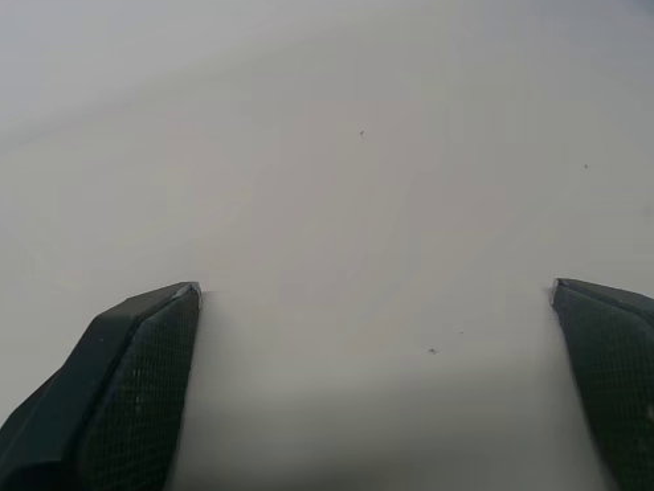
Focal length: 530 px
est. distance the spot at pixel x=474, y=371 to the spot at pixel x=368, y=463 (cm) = 2.5
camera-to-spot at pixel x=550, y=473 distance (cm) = 8.3
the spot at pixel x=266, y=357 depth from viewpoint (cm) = 9.8
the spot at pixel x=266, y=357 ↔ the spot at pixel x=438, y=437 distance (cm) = 3.4
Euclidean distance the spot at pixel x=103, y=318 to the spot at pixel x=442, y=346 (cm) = 5.8
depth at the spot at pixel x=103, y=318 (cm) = 7.5
